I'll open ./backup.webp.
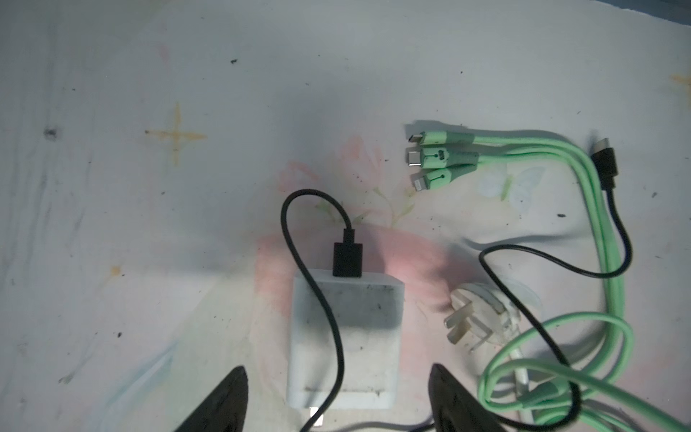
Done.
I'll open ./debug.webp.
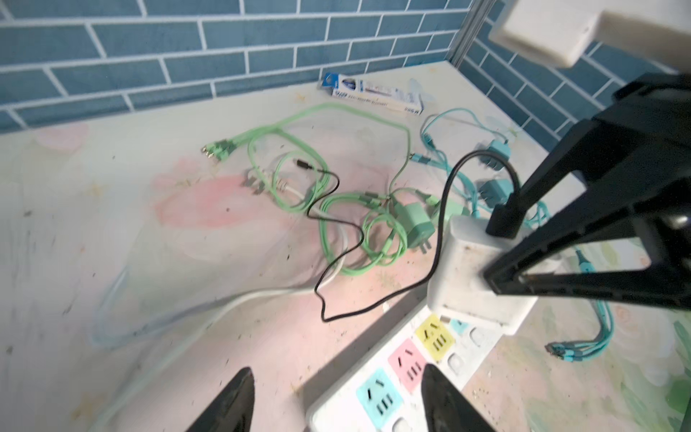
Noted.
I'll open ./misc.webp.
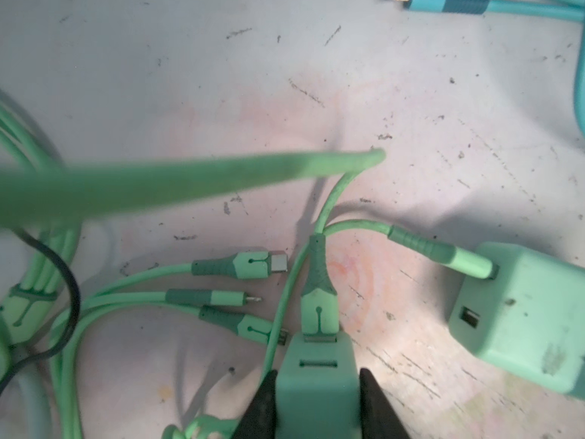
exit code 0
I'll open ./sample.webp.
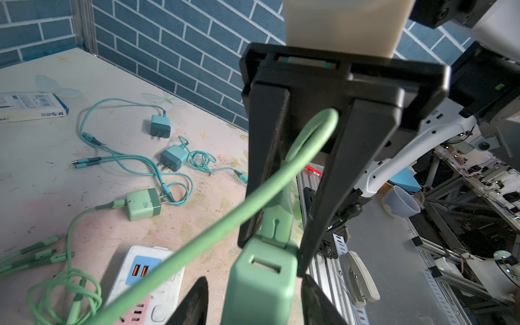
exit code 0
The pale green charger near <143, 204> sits 11 inches from the gripper's fingertips.
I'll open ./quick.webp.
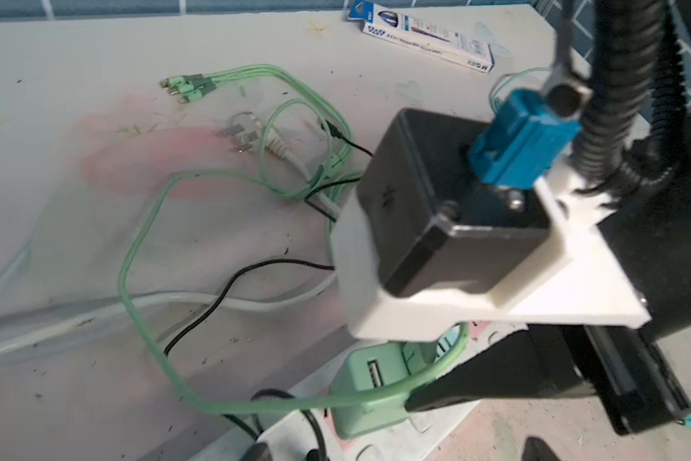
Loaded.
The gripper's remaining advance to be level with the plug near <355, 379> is 3 inches.
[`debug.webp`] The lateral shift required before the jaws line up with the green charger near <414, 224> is 4 inches right.
